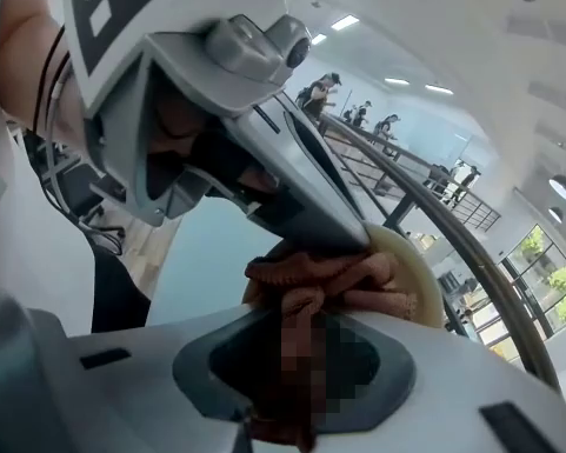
farthest of the reddish-brown cloth @ column 319, row 272 and point column 153, row 240:
point column 153, row 240
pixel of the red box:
not in this picture
